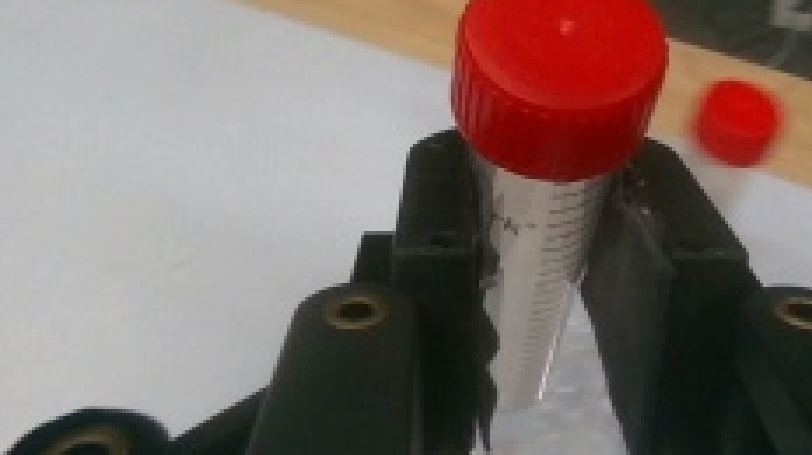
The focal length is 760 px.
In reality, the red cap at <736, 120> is 1.8 cm wide.
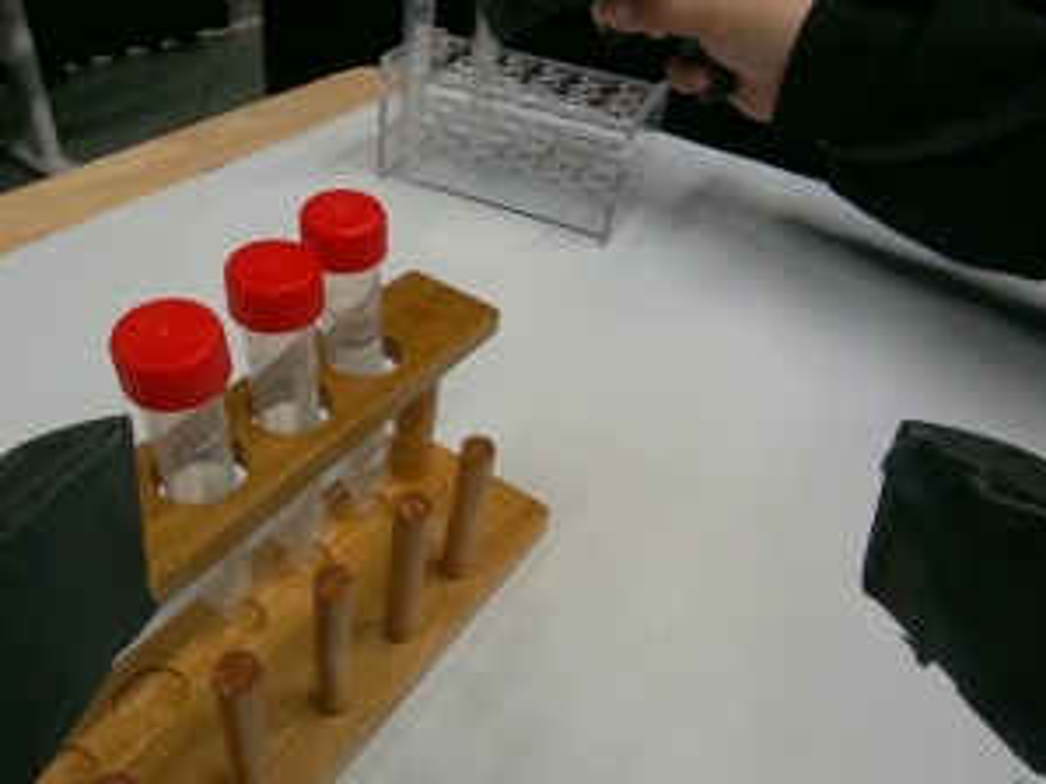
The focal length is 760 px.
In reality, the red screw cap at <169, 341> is 2.0 cm wide.
